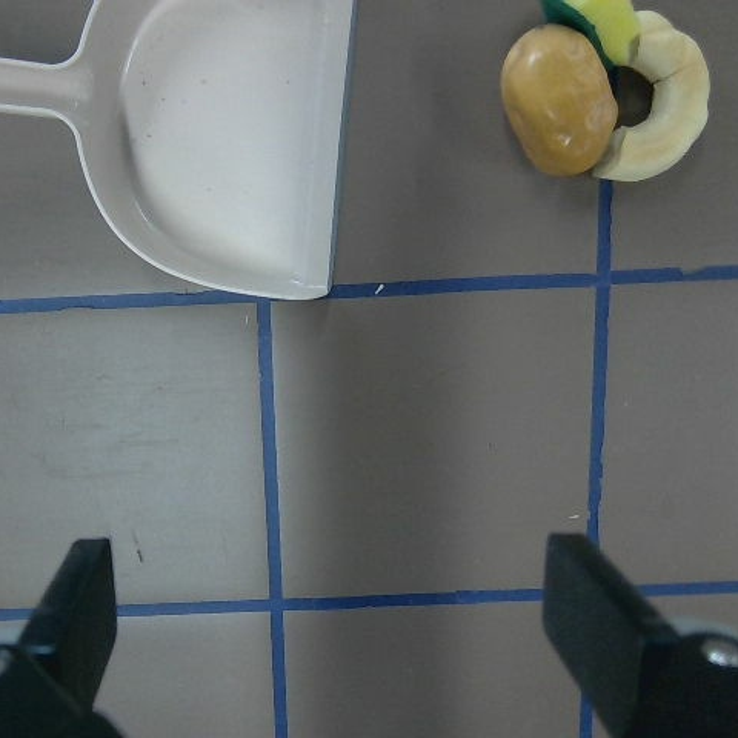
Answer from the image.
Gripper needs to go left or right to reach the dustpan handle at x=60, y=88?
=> left
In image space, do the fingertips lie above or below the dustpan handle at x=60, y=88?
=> below
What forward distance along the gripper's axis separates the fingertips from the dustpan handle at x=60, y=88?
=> 30.1 centimeters
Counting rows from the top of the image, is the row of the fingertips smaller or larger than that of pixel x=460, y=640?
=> smaller
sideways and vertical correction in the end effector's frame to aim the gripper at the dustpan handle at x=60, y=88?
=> left 14.7 centimeters, up 14.5 centimeters
